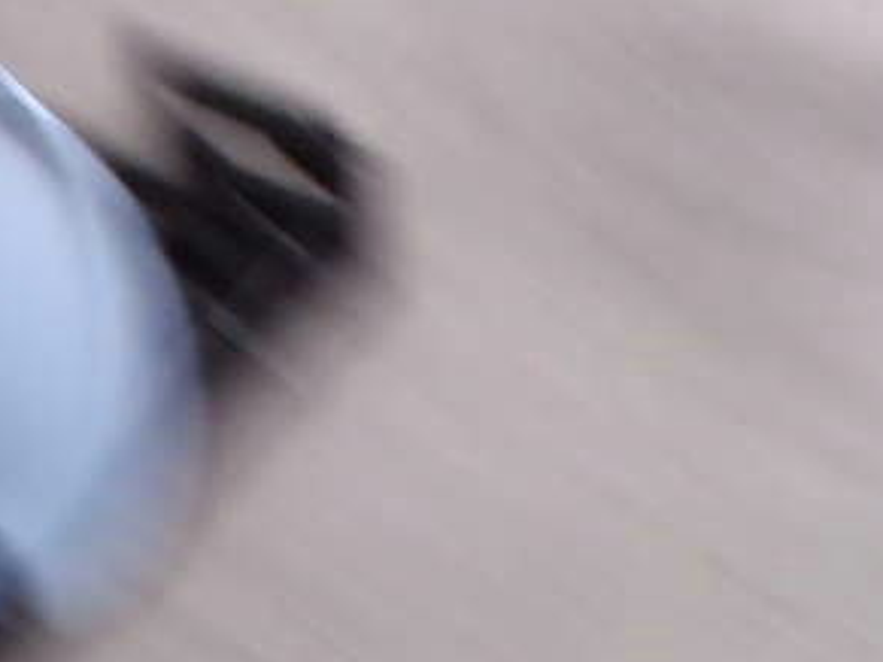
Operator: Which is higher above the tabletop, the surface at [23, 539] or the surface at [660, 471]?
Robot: The surface at [23, 539].
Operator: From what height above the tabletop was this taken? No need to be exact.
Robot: Around 45 cm.
